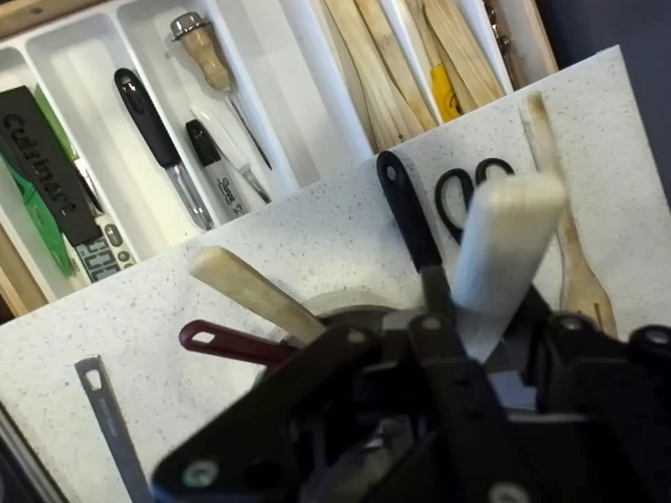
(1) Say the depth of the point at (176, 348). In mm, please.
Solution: 472 mm.
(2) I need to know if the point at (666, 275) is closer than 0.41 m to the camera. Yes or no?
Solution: no
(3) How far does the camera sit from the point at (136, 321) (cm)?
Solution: About 46 cm.
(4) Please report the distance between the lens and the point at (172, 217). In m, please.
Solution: I'd say 0.61 m.
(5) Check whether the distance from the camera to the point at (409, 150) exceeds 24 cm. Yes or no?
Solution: yes
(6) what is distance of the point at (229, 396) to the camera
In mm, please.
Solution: I'd say 483 mm.
